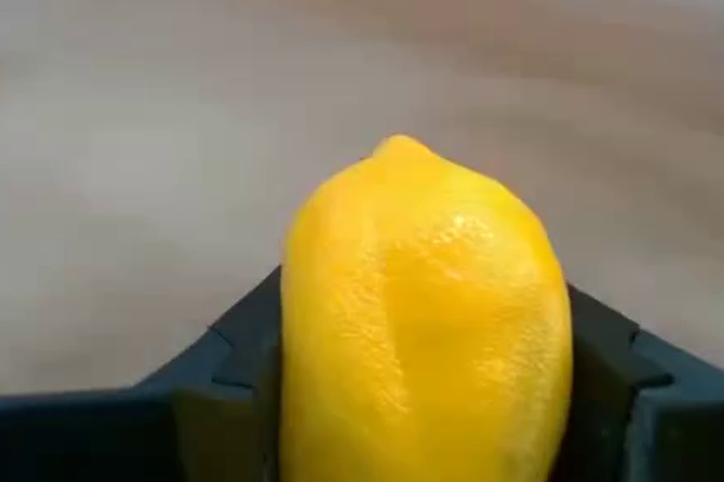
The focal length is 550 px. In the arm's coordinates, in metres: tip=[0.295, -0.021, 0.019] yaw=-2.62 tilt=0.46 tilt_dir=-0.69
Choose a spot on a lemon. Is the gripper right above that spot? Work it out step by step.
Lemon: pixel (429, 316)
Spot straight below the gripper: (422, 284)
Offset right in the image ≈ 0.004 m
Offset up in the image ≈ 0.000 m
Image right, in the arm's axes = (cos(yaw), sin(yaw)) = (cos(-2.62), sin(-2.62)) = (-0.867, -0.498)
Image up, in the arm's axes = (-sin(yaw), cos(yaw)) = (0.498, -0.867)
Move = offset right * image right + offset up * image up = 0.004 * (-0.867, -0.498) + 0.000 * (0.498, -0.867) = (-0.003, -0.002) m
New position = tip + move = (0.295, -0.021) + (-0.003, -0.002) = (0.292, -0.023) m
Distance to move = sqrt((-0.003)^2 + (-0.002)^2) = 0.004 m
Lined up (within 0.02 m)? 0.004 < 0.02, so yes
